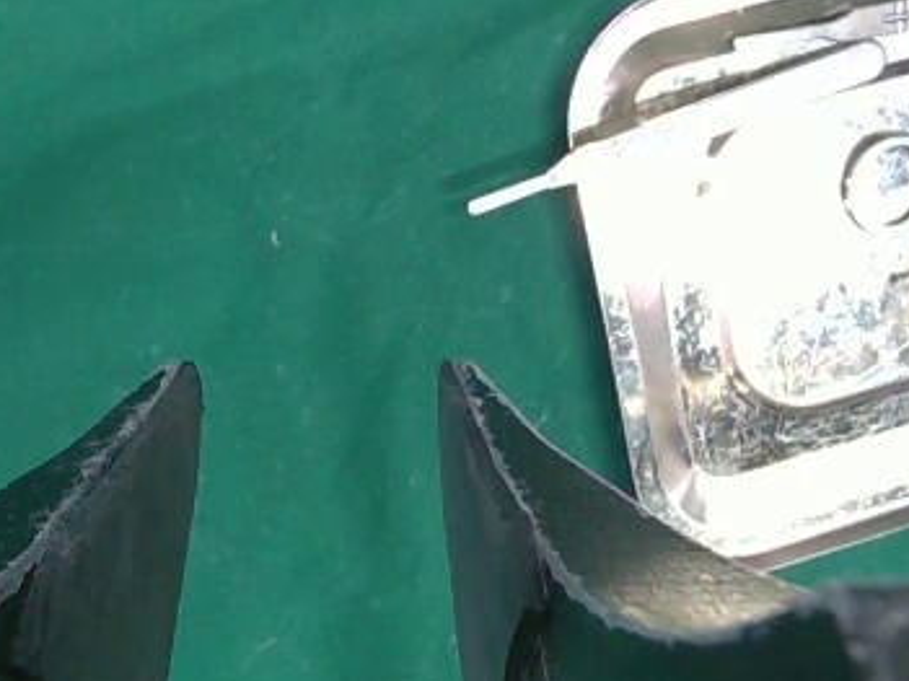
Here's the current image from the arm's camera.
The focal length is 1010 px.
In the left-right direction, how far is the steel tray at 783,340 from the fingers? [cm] Right by 12.2 cm
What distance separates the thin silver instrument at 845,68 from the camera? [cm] Approximately 27.0 cm
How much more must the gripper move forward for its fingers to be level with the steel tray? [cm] Approximately 7.8 cm
